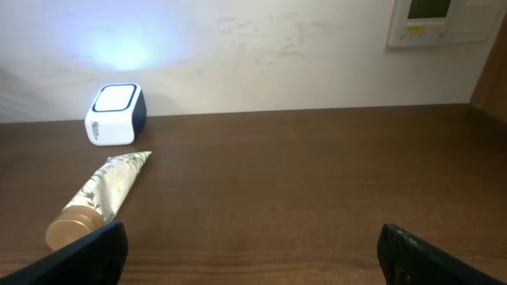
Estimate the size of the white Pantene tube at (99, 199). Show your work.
Actual size ≈ 18.1 cm
Opposite edges: (57, 249), (141, 152)
Size in the image = √((141 - 57)² + (249 - 152)²) = 128 px
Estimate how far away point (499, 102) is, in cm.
57.7
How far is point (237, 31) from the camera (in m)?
0.54
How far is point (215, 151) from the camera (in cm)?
47.8
